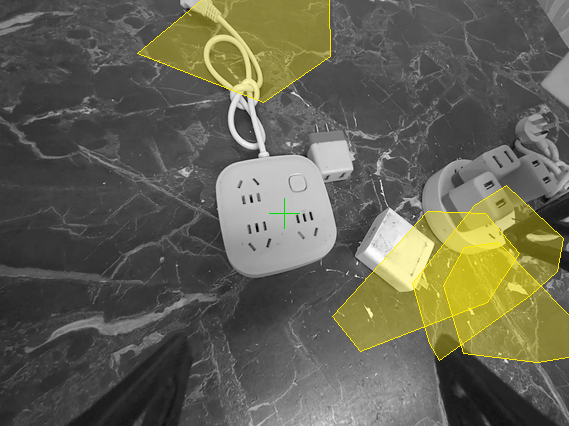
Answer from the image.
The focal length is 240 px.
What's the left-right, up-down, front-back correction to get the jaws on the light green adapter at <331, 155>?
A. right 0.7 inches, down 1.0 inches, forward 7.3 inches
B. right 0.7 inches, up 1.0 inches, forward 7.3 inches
B
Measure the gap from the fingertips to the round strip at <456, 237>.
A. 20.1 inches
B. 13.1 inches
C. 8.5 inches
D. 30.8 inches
C
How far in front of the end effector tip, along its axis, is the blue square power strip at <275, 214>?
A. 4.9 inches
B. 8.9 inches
A
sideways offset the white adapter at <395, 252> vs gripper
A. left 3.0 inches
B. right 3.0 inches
B
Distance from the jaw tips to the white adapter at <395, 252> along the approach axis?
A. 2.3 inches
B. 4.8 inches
B
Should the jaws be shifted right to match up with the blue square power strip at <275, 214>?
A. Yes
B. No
B
